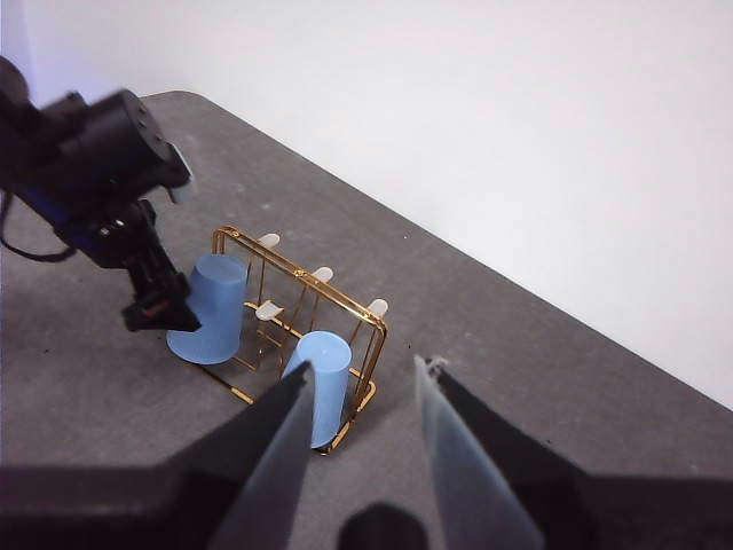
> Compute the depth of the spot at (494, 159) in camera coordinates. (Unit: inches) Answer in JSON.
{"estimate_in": 33.5}
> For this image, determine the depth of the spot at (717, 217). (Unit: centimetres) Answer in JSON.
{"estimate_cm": 72.3}
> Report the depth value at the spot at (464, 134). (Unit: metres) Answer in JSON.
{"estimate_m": 0.856}
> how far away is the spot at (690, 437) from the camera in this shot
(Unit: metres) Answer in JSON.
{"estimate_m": 0.760}
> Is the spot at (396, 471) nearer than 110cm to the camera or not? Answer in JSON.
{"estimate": true}
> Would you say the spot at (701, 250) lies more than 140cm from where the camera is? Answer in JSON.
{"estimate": false}
